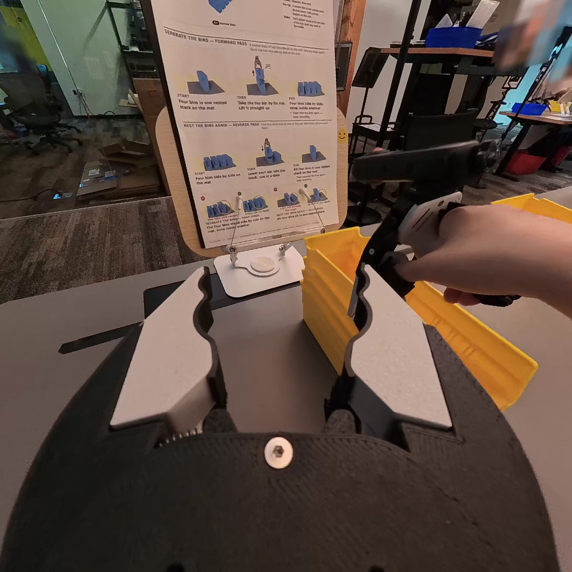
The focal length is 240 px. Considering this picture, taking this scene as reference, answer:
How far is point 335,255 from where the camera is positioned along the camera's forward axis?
16.40 inches

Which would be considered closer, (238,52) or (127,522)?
(127,522)

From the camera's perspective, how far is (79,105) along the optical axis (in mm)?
4910

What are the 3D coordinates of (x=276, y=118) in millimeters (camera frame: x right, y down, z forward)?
(-16, -282, 403)

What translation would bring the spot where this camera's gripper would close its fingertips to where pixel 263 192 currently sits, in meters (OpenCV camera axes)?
(-0.040, -0.156, 0.283)

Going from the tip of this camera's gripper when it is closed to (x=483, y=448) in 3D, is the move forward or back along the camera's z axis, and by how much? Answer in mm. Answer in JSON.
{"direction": "back", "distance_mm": 99}

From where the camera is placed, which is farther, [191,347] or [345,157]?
[345,157]

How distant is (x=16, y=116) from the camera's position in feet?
10.716

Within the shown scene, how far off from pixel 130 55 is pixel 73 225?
16.268 ft

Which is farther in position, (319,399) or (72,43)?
(72,43)

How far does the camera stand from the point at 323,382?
15.87 inches

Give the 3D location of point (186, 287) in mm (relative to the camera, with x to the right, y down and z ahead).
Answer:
(-46, 0, 110)

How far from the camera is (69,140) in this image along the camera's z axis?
3825 millimetres

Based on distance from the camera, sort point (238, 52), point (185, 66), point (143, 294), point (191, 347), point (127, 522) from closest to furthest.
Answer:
point (127, 522) → point (191, 347) → point (185, 66) → point (238, 52) → point (143, 294)

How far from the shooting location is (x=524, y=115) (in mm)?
3035

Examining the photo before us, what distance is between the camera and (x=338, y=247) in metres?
0.410

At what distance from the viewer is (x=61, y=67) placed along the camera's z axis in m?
4.524

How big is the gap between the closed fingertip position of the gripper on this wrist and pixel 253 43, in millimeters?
406

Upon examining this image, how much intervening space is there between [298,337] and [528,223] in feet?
1.202

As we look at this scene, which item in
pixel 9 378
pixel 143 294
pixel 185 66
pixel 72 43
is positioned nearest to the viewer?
pixel 185 66

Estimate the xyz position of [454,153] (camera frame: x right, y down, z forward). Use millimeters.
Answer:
(125, -98, 177)

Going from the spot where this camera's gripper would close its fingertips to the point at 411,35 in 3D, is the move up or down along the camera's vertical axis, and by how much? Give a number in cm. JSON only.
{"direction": "up", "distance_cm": 150.4}

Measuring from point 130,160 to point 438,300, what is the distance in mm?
3307

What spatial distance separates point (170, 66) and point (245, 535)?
0.464 metres

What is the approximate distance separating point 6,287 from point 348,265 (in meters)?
2.148

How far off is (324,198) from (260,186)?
0.459 ft

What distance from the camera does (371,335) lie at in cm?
8.3
